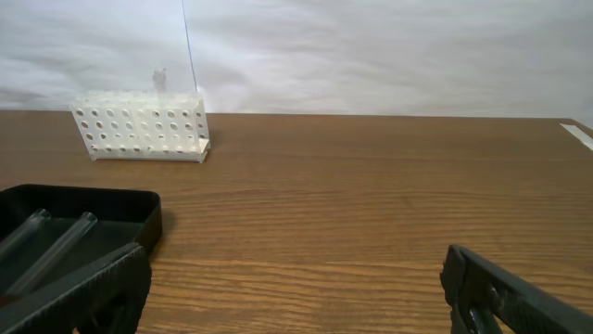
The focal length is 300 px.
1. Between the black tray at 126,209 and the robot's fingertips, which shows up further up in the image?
the black tray at 126,209
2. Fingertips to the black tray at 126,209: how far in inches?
12.2
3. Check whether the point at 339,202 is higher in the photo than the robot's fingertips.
yes
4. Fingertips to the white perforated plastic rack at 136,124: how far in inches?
16.9
